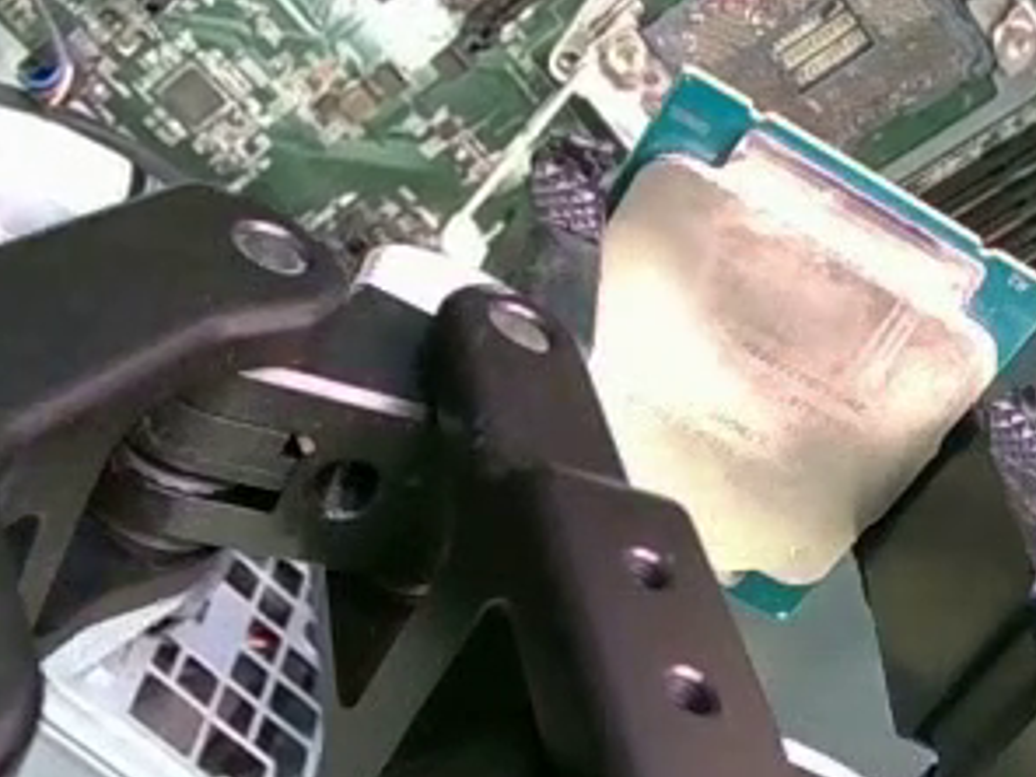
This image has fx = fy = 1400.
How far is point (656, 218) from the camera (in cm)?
13.5
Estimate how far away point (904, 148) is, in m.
0.31
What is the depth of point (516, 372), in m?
0.10
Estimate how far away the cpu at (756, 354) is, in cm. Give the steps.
Real size ≈ 4.2 cm
Edge pixels: (601, 258), (928, 461)
Apparent size = √((928 - 601)² + (461 - 258)²) = 385 px
Distance from the camera = focal length × real size / apparent size = 1400 × 4.2 / 385 = 15.3 cm
